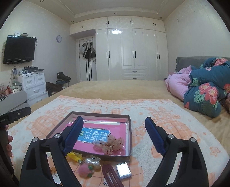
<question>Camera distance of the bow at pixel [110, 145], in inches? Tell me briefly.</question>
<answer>The bow at pixel [110, 145] sits 9.6 inches from the camera.</answer>
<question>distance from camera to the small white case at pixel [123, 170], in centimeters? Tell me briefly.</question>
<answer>The small white case at pixel [123, 170] lies at roughly 15.9 centimeters from the camera.</answer>
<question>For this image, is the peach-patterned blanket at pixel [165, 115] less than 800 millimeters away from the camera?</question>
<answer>yes</answer>
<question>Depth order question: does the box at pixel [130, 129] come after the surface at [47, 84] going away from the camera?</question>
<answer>no</answer>
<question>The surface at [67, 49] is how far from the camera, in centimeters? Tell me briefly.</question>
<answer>The z-distance from the camera to the surface at [67, 49] is 242.4 centimeters.</answer>
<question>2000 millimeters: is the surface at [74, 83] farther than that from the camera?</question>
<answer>yes</answer>
